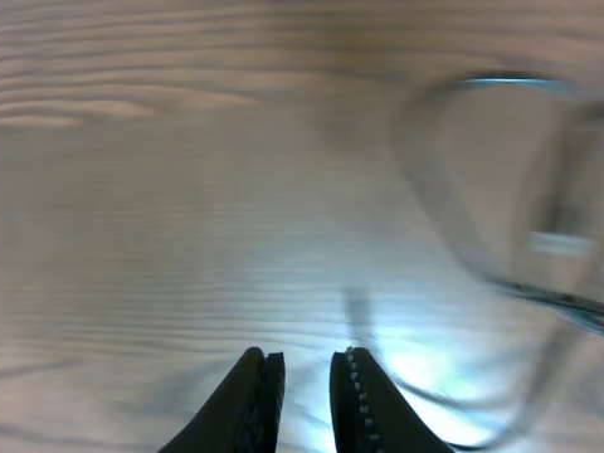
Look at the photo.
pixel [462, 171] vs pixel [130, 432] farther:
Pixel [130, 432]
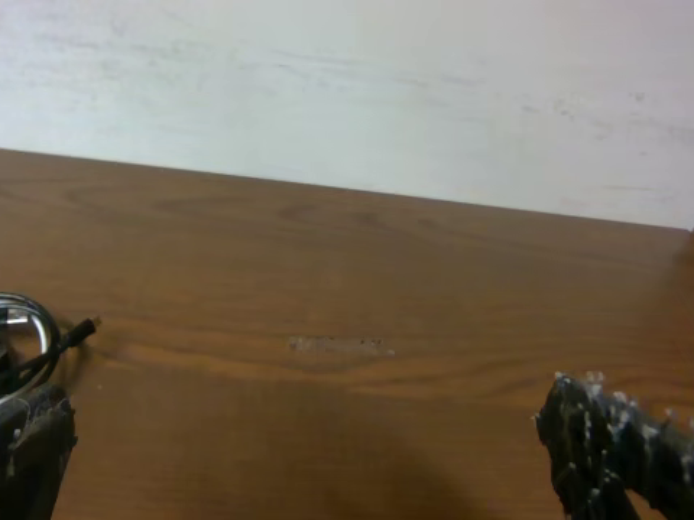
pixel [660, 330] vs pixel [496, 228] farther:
Pixel [496, 228]
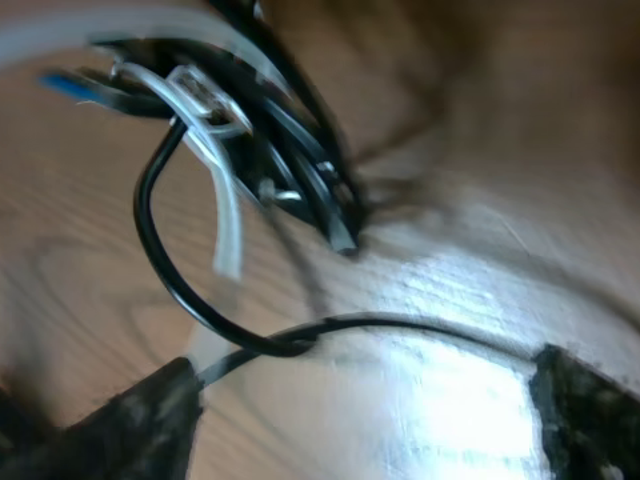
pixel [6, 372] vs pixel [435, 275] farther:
Pixel [6, 372]
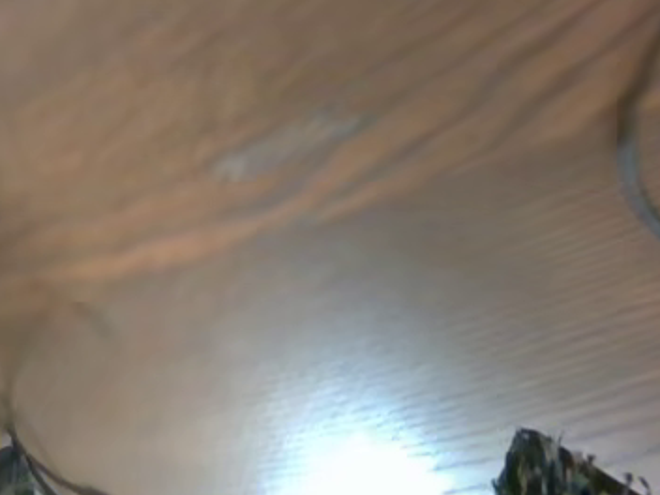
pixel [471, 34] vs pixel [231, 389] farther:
Pixel [231, 389]
